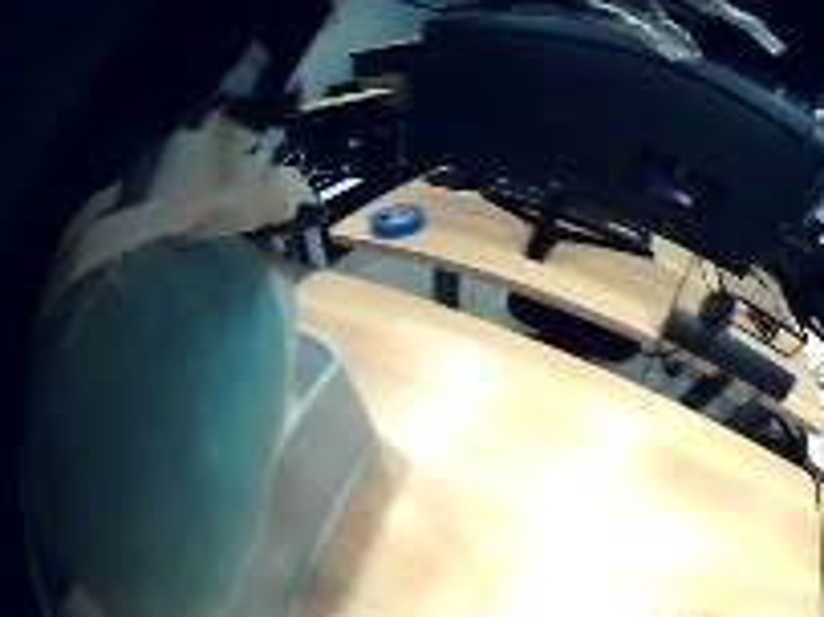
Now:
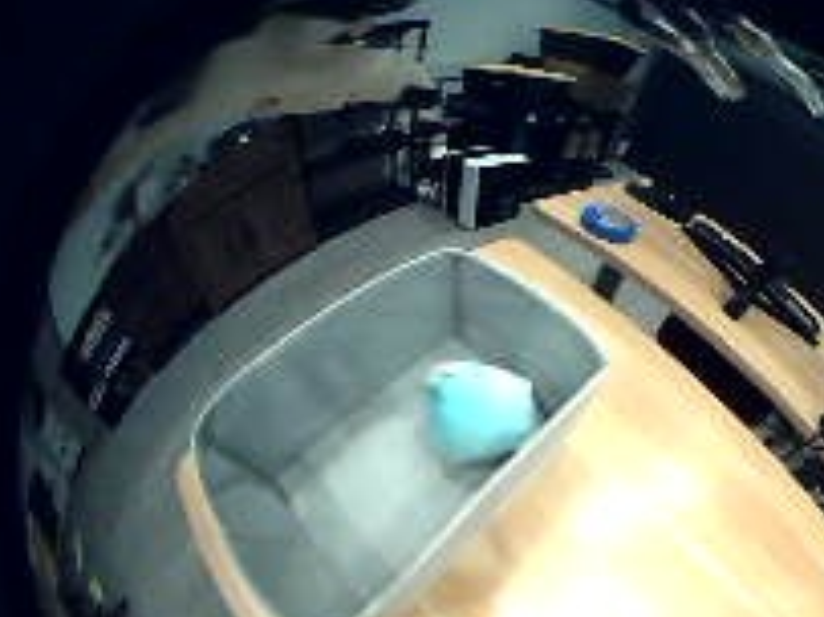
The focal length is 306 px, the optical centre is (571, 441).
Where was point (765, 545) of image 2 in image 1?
[632, 468]
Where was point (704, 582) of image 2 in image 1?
[564, 528]
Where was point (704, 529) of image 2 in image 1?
[549, 475]
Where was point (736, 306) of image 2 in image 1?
[538, 246]
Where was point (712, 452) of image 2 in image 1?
[543, 396]
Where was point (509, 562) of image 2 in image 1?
[355, 569]
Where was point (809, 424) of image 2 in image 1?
[647, 331]
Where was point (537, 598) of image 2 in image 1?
[389, 595]
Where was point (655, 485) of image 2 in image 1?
[481, 449]
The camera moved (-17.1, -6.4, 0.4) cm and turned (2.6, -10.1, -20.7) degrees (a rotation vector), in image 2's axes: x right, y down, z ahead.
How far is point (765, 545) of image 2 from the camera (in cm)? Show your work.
Same point in image 1: (632, 468)
Lens distortion: too large to triangulate
Depth ≈ 43.7 cm
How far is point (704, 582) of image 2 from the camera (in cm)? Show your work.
Same point in image 1: (564, 528)
Lens distortion: too large to triangulate
Depth ≈ 38.6 cm
